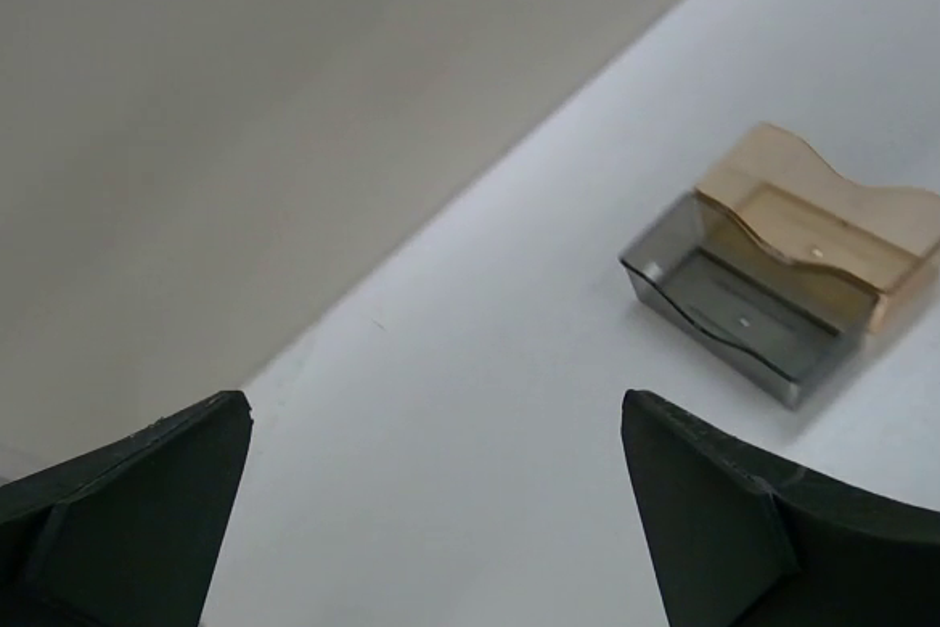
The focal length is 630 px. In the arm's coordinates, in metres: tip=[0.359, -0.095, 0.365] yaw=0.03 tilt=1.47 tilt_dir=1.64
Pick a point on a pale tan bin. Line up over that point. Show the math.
Pale tan bin: at (887, 237)
Going straight down, the gripper lands at: (660, 619)
Error right in the image ≈ 0.206 m
Error up in the image ≈ 0.231 m
Image right, in the arm's axes = (cos(yaw), sin(yaw)) = (cos(0.03), sin(0.03)) = (1.000, 0.030)
Image up, in the arm's axes = (-sin(yaw), cos(yaw)) = (-0.030, 1.000)
Move = error right × image right + error up × image up = 0.206 × (1.000, 0.030) + 0.231 × (-0.030, 1.000) = (0.199, 0.237) m
Goal = tip + move = (0.359, -0.095) + (0.199, 0.237) = (0.558, 0.142) m
Distance to move = √(0.199² + 0.237²) = 0.309 m
Lined up before the move (within 0.02 m)? 0.309 ≥ 0.02, so no
